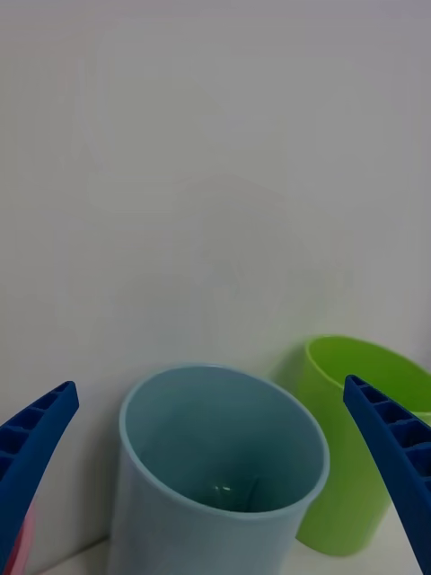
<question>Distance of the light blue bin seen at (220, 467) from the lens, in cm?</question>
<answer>Roughly 38.4 cm from the viewpoint.</answer>
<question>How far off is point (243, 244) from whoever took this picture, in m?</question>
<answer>Roughly 0.344 m.</answer>
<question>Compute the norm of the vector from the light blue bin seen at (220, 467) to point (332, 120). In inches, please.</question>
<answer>Just about 15.0 in.</answer>
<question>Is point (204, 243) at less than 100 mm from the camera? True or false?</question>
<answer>false</answer>
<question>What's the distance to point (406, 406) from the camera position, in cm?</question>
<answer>Close to 45.4 cm.</answer>
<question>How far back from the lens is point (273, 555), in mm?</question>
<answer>Point (273, 555) sits about 247 mm away.</answer>
